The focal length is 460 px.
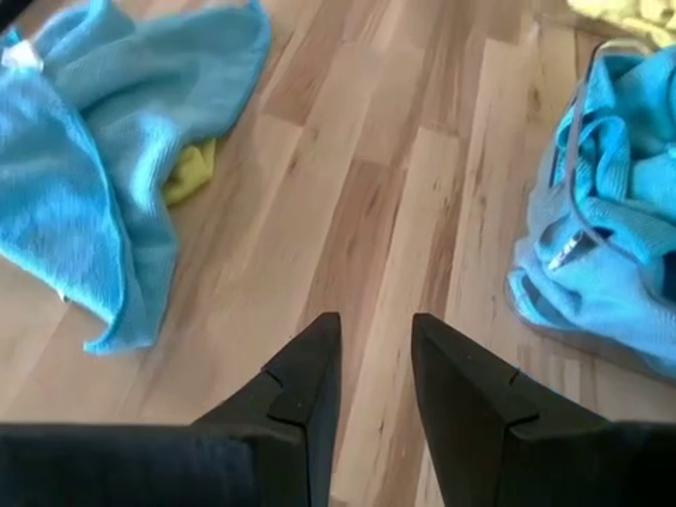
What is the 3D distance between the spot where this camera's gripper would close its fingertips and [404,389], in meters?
0.17

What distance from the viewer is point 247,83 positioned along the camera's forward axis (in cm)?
37.4

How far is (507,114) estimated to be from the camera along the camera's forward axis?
1.286ft

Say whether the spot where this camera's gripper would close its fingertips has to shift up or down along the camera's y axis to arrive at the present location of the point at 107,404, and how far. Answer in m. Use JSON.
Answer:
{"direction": "down", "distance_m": 0.062}

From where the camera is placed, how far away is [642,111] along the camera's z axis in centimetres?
27.3

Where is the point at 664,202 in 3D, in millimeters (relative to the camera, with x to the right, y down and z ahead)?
(165, -26, 228)

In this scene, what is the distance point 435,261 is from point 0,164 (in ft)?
0.91

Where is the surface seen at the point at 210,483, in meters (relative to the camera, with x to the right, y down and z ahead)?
(-0.010, 0.018, 0.036)

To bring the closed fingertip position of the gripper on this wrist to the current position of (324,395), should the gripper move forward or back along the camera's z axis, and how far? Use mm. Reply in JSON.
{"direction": "back", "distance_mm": 38}

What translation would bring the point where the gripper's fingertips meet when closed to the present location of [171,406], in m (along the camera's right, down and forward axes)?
(-0.102, 0.064, 0.140)

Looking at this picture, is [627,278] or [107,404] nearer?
[627,278]

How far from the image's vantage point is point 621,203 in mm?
238

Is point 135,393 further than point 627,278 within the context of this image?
Yes

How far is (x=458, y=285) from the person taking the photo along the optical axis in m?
0.30

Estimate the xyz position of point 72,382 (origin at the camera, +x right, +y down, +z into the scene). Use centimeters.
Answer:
(-14.7, 7.2, 25.1)

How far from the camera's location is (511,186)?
351mm

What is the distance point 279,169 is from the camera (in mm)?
339

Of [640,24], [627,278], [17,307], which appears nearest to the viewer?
[627,278]

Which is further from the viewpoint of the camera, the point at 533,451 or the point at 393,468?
the point at 393,468

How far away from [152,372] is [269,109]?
0.22 metres

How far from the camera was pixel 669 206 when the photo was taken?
0.23m

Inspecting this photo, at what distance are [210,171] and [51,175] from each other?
0.316ft

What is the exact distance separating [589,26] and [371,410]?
45.5 cm

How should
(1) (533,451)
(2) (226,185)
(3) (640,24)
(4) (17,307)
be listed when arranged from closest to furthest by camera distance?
(1) (533,451)
(4) (17,307)
(2) (226,185)
(3) (640,24)

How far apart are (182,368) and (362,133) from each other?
0.729ft

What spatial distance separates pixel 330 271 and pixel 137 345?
123 mm

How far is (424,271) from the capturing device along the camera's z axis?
0.31 m
